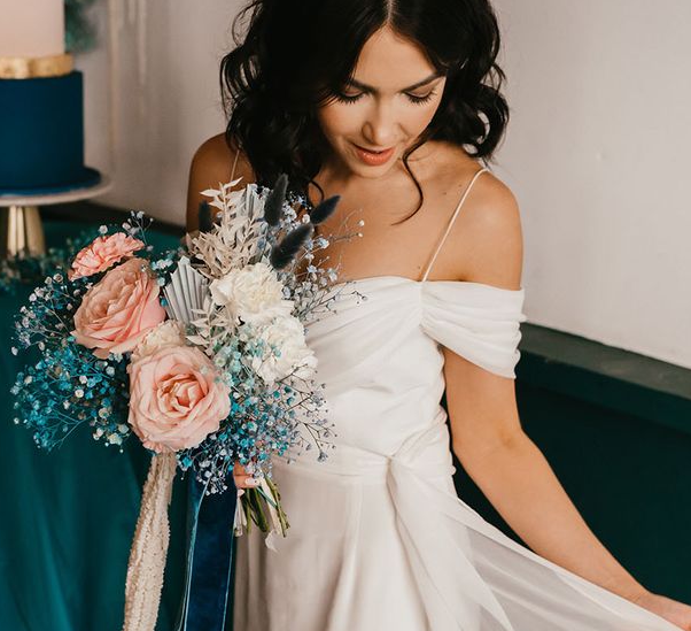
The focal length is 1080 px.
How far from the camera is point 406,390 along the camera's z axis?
1671 millimetres

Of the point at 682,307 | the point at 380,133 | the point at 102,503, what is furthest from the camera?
the point at 102,503

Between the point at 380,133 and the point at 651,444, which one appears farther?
the point at 651,444

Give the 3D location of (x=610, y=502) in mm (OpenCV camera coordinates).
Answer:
(506, 358, 2074)

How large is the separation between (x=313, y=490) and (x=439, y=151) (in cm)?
57

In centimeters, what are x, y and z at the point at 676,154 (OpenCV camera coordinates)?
(57, -27, 187)

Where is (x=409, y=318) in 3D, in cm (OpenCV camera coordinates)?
(10, 1, 162)

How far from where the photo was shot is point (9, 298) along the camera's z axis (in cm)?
241

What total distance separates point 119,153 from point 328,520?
1.50 metres

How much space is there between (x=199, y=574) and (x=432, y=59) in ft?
2.72

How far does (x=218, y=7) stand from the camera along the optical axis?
2501 mm

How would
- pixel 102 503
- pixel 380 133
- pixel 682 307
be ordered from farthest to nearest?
pixel 102 503, pixel 682 307, pixel 380 133

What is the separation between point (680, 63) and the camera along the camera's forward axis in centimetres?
184

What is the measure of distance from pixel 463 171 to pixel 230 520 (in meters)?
0.64

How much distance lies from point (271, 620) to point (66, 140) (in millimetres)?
1320

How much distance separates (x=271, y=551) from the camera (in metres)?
1.74

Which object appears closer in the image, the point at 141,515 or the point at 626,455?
the point at 141,515

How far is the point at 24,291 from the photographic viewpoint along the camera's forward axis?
2457 millimetres

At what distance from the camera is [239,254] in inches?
53.8

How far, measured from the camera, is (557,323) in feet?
6.97

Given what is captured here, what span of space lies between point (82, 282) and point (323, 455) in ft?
1.42

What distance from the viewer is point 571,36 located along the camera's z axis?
1.95m

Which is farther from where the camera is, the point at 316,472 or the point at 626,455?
the point at 626,455
